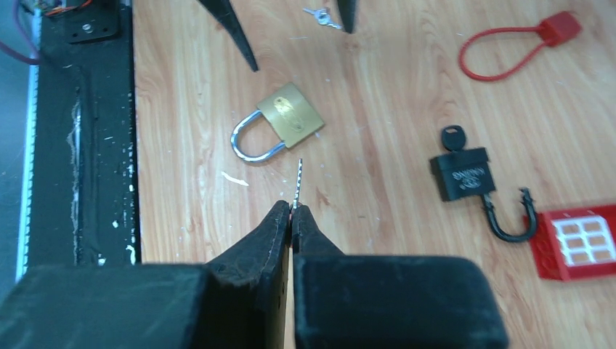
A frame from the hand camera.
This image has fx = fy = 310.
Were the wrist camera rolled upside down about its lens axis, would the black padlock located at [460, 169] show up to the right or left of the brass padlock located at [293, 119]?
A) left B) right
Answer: A) left
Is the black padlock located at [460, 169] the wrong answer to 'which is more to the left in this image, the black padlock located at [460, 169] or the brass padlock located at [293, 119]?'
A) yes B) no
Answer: A) yes
